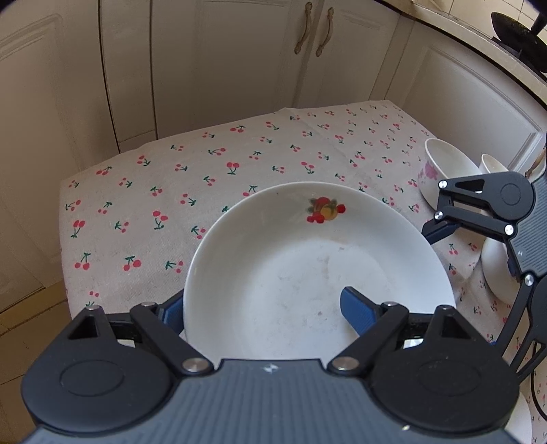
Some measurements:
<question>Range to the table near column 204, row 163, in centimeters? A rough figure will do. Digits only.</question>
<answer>23</answer>
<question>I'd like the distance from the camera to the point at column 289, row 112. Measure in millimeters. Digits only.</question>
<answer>303</answer>
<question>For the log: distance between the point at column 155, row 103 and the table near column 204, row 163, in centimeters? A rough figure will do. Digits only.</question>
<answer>30</answer>
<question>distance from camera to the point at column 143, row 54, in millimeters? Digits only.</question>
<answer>314</answer>
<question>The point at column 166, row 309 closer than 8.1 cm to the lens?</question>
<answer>no</answer>
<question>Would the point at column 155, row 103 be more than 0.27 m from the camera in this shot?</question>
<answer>yes</answer>
